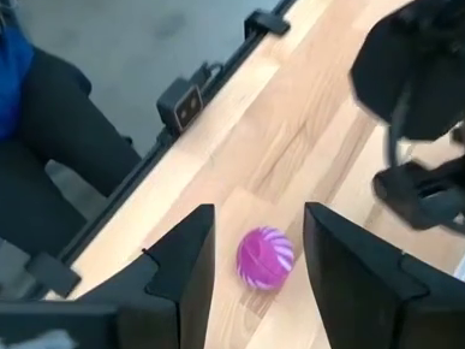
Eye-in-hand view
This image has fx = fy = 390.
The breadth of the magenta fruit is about 5.3 cm.
